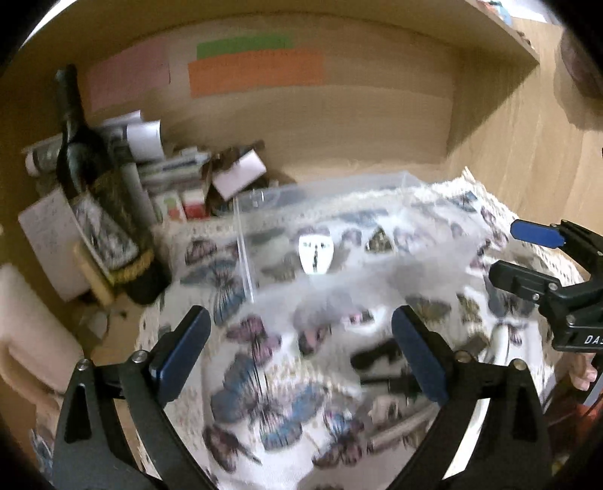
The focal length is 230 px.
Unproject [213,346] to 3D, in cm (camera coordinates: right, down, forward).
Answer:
(-8.4, 9.8, 19.3)

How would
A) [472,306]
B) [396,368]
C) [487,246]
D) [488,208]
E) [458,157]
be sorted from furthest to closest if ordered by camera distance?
[458,157], [488,208], [487,246], [472,306], [396,368]

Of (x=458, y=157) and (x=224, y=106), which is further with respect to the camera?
(x=458, y=157)

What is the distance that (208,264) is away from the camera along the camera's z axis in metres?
0.267

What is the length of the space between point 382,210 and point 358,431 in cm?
32.4

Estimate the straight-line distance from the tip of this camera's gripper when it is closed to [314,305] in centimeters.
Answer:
9.4

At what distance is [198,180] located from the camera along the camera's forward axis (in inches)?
9.96

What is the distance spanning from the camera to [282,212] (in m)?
0.324

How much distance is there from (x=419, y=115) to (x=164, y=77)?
0.472 m

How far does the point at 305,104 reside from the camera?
0.328 metres

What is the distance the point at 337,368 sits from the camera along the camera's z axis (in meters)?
0.178

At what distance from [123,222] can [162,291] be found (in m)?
0.102

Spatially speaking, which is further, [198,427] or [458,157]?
[458,157]

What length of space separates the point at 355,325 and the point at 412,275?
8.8 centimetres

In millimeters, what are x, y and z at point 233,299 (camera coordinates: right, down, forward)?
(-73, 60, 234)

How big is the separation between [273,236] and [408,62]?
41.1cm

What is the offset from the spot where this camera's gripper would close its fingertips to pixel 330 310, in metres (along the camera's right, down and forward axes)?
(0.028, 0.030, 0.087)

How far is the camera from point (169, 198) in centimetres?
24.5

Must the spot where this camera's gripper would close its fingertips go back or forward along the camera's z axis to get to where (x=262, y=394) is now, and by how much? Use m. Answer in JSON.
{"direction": "forward", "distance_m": 0.029}

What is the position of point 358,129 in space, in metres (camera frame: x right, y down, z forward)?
(0.104, -0.207, 0.376)

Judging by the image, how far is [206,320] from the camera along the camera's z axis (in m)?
0.100

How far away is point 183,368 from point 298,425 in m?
0.122

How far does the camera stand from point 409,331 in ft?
0.286

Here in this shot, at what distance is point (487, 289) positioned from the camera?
0.225 meters

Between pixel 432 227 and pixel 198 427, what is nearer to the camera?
pixel 198 427

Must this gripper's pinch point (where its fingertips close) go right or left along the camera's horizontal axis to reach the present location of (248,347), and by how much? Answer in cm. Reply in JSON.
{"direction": "left", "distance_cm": 4.9}

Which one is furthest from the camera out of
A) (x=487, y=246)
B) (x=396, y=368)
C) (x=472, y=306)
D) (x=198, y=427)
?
(x=487, y=246)
